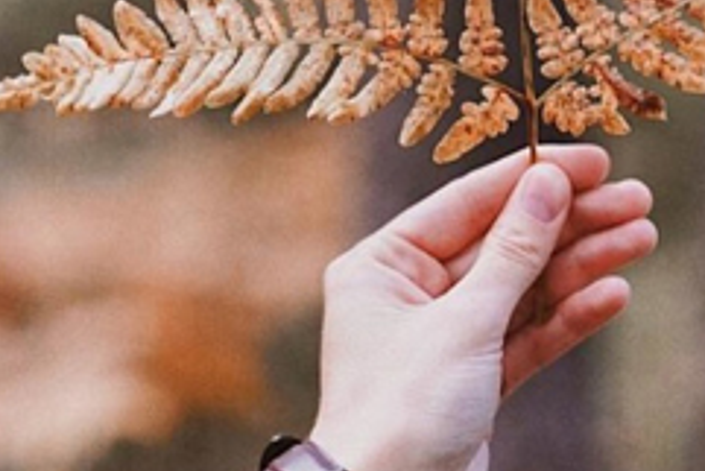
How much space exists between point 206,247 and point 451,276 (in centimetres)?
598

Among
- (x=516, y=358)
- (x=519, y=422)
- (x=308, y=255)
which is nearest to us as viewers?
(x=516, y=358)

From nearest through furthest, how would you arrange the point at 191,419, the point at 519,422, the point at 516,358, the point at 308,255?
the point at 516,358
the point at 519,422
the point at 191,419
the point at 308,255

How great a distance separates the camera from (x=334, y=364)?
5.88 feet

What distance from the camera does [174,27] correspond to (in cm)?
157

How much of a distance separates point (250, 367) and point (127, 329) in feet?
1.86

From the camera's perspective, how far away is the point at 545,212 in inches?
67.4

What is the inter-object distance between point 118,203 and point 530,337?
6513 mm

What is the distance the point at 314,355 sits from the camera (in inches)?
290

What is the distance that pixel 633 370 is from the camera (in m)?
8.49

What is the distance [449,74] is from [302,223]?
6.47 m

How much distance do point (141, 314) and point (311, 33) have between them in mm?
5096

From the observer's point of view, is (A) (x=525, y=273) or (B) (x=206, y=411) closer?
(A) (x=525, y=273)

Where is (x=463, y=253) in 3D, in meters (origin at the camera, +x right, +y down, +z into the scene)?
(0.13, 0.02, 1.87)

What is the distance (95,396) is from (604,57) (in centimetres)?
424

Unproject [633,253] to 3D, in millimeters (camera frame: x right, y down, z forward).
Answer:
(305, 19, 1780)

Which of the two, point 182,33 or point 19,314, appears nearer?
point 182,33

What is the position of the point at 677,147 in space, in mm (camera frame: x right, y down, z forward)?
(2047, -558, 10336)

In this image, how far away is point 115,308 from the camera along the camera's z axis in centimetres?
670

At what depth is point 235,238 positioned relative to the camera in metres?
7.96

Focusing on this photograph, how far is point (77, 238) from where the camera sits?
747 centimetres

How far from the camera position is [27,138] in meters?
9.46

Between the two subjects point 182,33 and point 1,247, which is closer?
point 182,33
